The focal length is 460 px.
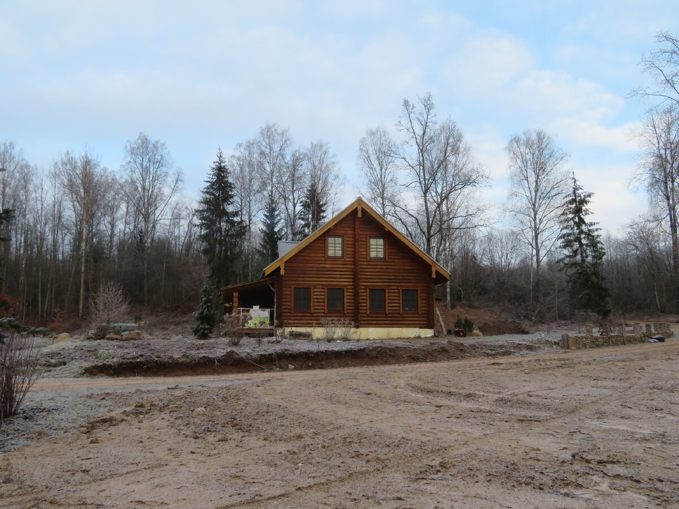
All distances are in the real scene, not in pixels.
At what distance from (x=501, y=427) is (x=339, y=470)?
2.80m

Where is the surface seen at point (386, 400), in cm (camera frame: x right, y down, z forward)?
(88, 277, 869)

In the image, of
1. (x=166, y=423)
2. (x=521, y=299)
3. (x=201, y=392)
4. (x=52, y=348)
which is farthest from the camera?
(x=521, y=299)

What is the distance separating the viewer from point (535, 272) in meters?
54.2

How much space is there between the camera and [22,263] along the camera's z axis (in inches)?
1683

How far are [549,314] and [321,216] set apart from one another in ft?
73.2

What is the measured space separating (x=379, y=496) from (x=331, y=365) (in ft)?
38.8

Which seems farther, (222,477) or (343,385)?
(343,385)

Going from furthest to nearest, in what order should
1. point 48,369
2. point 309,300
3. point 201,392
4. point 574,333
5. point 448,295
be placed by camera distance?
1. point 448,295
2. point 574,333
3. point 309,300
4. point 48,369
5. point 201,392

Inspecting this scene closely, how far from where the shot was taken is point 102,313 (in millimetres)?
23828

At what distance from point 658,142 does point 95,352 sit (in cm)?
3342

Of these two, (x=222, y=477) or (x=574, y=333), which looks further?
(x=574, y=333)

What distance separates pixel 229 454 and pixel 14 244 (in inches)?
2015

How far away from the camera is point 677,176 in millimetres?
25688

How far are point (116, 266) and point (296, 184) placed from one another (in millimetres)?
19935

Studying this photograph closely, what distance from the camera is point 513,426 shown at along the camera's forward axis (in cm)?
652

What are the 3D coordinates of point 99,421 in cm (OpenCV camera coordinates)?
(-386, 268, 736)

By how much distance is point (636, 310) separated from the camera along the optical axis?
47281 millimetres

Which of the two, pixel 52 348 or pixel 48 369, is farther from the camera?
pixel 52 348

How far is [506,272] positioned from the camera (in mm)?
51875

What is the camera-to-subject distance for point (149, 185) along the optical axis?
45.3 m

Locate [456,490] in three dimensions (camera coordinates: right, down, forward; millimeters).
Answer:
(1086, 2180, 4242)

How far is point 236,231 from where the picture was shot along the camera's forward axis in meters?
39.5
